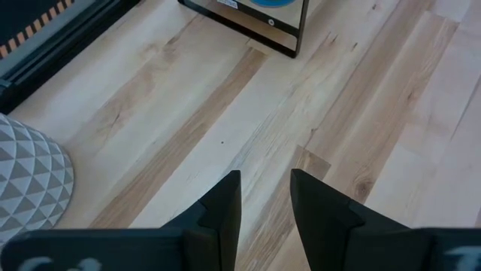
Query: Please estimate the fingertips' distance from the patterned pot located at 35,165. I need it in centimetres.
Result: 22.3
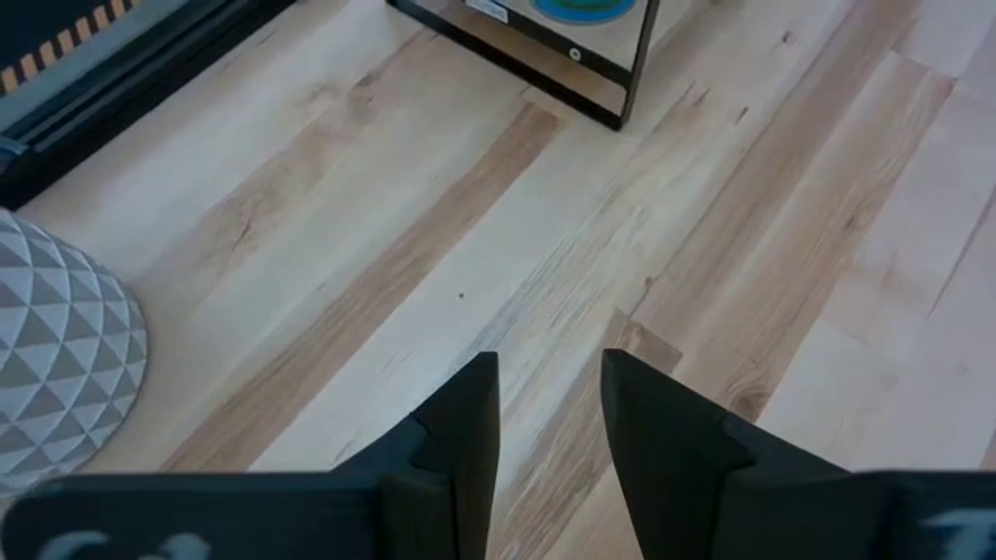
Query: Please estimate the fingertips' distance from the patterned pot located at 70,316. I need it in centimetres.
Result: 22.2
